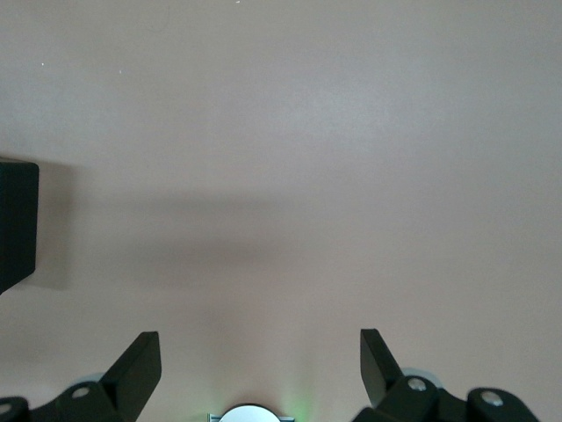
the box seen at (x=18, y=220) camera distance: 60.1 centimetres.
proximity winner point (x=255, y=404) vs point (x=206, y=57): Point (x=206, y=57).
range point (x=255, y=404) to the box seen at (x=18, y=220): 58.9 centimetres.
